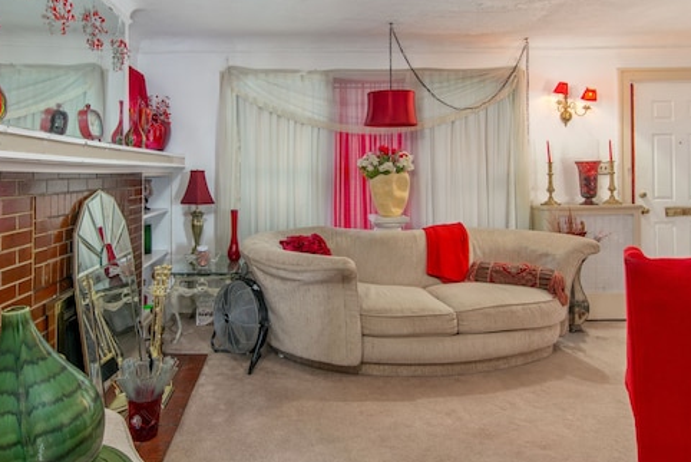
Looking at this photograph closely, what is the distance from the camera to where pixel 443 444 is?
2209 millimetres

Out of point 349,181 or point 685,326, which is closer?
point 685,326

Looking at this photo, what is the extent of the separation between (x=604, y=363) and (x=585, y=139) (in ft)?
6.78

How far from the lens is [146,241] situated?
388 cm

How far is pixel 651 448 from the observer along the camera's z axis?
4.59 ft

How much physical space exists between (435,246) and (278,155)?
58.1 inches

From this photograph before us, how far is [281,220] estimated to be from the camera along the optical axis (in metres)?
4.14

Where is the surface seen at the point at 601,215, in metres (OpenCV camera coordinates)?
(2.02, -0.12, 4.15)

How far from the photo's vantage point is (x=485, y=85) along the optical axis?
4.31 meters

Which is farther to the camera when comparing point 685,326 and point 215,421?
point 215,421

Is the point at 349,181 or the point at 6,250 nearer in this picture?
the point at 6,250

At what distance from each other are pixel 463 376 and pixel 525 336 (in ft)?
1.54

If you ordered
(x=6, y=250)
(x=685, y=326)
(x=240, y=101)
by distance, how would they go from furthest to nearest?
(x=240, y=101) > (x=6, y=250) > (x=685, y=326)

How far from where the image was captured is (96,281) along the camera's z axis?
94.4 inches

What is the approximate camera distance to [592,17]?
379 cm

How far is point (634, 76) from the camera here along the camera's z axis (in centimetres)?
445

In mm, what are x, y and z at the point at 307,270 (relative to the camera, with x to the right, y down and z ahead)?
(-222, 224, 2825)

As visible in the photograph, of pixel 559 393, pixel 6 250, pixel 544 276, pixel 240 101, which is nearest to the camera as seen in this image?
pixel 6 250

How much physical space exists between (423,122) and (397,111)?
0.43 m

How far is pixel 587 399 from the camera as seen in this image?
107 inches

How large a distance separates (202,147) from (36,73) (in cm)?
220

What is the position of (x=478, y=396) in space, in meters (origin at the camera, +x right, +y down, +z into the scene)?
(0.69, 0.88, 2.71)

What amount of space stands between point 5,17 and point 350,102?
9.24 feet
